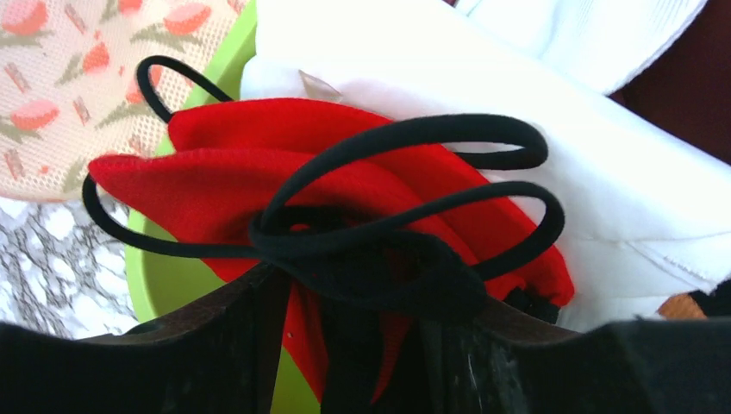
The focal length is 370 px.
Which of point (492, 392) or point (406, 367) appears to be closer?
point (492, 392)

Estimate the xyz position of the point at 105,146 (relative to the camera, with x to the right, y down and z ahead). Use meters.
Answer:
(-0.151, -0.036, 0.212)

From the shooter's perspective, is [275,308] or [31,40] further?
[31,40]

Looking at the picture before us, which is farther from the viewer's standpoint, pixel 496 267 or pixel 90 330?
pixel 90 330

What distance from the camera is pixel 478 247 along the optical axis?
10.6 centimetres

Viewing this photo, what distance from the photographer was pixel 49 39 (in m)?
0.239

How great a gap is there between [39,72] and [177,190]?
0.233m

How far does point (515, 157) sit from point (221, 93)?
0.368 feet

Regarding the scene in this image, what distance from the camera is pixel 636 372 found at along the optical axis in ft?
0.108

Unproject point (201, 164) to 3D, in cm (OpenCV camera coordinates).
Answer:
(-3.9, -1.1, 8.8)

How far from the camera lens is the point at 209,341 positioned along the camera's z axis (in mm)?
72

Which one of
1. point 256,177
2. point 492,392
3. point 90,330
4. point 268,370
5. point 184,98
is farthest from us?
point 90,330

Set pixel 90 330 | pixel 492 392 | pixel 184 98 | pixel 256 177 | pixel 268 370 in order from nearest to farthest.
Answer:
pixel 492 392 → pixel 256 177 → pixel 268 370 → pixel 184 98 → pixel 90 330

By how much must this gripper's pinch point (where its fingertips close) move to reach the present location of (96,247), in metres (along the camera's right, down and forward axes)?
(-0.171, 0.006, 0.093)

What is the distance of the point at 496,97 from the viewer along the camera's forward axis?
0.096 m

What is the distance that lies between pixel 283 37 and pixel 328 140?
40 mm

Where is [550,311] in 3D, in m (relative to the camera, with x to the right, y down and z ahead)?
(0.054, 0.030, 0.111)

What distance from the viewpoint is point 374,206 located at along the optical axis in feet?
0.295

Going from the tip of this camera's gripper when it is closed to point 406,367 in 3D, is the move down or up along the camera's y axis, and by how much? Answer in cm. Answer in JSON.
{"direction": "down", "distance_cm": 2.9}

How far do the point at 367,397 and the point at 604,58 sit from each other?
11.7 centimetres

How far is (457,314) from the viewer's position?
0.264 ft

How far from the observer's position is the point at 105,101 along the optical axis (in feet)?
0.728

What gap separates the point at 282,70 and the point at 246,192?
4.6cm

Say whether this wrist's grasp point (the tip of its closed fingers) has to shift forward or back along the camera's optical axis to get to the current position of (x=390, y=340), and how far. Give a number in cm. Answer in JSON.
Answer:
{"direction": "back", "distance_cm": 4.3}

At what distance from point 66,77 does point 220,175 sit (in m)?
0.226

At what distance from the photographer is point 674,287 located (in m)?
0.097

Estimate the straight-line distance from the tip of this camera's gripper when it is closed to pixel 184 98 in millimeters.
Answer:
135
